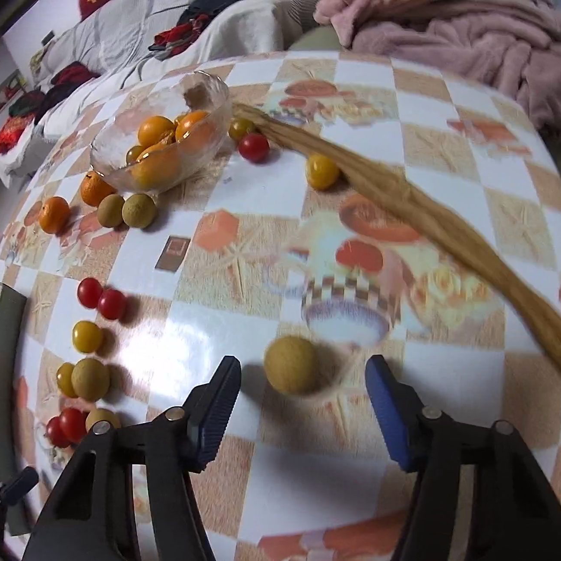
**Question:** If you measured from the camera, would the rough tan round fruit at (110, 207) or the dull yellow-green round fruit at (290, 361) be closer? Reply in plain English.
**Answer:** Between the dull yellow-green round fruit at (290, 361) and the rough tan round fruit at (110, 207), the nearer to the camera turns out to be the dull yellow-green round fruit.

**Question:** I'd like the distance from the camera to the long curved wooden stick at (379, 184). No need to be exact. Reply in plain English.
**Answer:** In camera coordinates, the long curved wooden stick at (379, 184) has a depth of 15cm.

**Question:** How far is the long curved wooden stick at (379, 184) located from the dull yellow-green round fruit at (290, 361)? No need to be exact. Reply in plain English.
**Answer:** The long curved wooden stick at (379, 184) and the dull yellow-green round fruit at (290, 361) sit about 12cm from each other.

